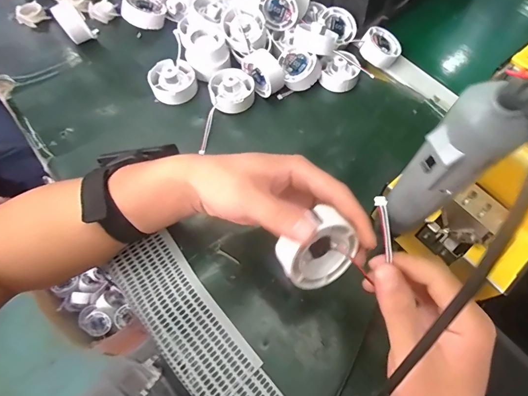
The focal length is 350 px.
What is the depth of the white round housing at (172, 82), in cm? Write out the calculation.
Edges: (147, 82), (197, 82)
Physical span ≈ 6.3 cm
Apparent span = 197 - 147 = 50 px
Distance = focal length × physical span / apparent span = 350 × 6.3 / 50 = 44.1 cm
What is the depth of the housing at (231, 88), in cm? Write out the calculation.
Edges: (208, 90), (254, 90)
Physical span ≈ 5.8 cm
Apparent span = 254 - 208 = 46 px
Distance = focal length × physical span / apparent span = 350 × 5.8 / 46 = 44.1 cm
